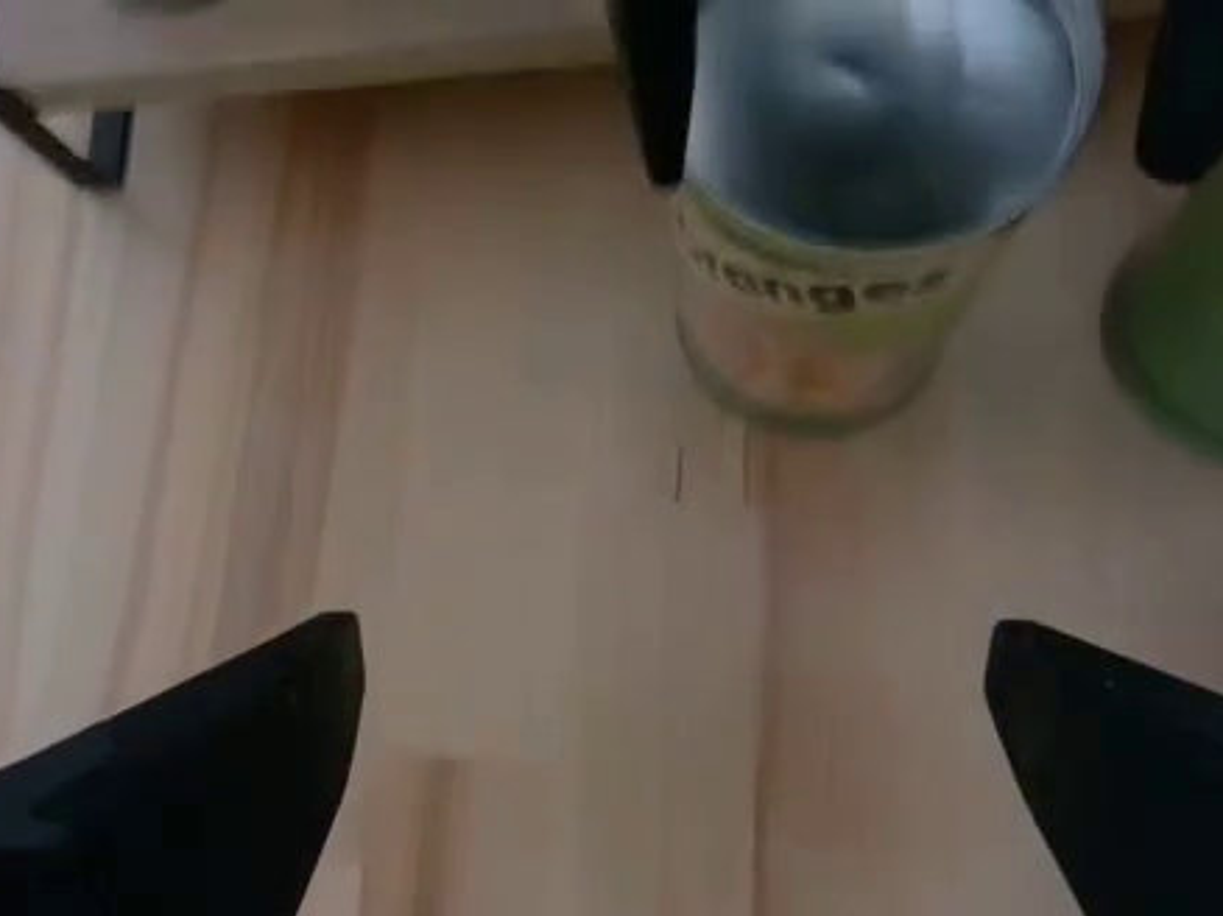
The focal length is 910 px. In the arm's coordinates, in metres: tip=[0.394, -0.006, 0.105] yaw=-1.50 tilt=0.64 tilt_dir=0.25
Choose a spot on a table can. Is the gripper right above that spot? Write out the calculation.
Table can: pixel (892, 115)
Where the gripper would land: (718, 718)
Gap right in the picture ≈ 0.030 m
Gap up in the picture ≈ 0.079 m
Picture right, in the arm's axes = (cos(yaw), sin(yaw)) = (cos(-1.50), sin(-1.50)) = (0.071, -0.997)
Picture up, in the arm's axes = (-sin(yaw), cos(yaw)) = (0.997, 0.071)
Move = gap right × picture right + gap up × picture up = 0.030 × (0.071, -0.997) + 0.079 × (0.997, 0.071) = (0.081, -0.024) m
Goal = tip + move = (0.394, -0.006) + (0.081, -0.024) = (0.475, -0.030) m
Distance to move = √(0.081² + (-0.024)²) = 0.084 m
Lined up (within 0.02 m)? 0.084 ≥ 0.02, so no
